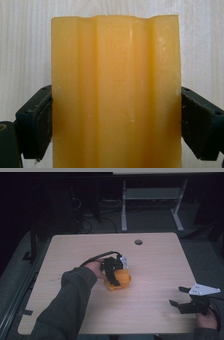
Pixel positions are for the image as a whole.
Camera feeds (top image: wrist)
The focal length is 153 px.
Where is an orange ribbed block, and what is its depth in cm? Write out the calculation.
Pixel: (116, 92)
Edge pixels: (52, 91), (180, 91)
Span in pixels = 180 - 52 = 128 px
Real span ≈ 6.6 cm
Distance from the camera = focal length × real span / span in pixels = 153 × 6.6 / 128 = 7.9 cm
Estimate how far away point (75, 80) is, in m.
0.075
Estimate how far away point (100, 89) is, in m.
0.073
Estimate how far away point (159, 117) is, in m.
0.075
